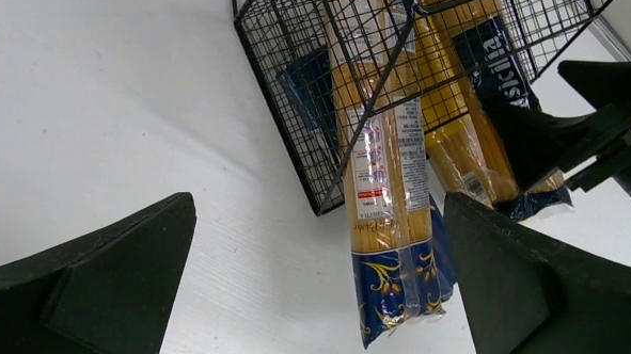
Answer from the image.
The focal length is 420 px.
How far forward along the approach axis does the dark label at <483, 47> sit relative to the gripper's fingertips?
20.2 cm
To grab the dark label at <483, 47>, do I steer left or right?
right
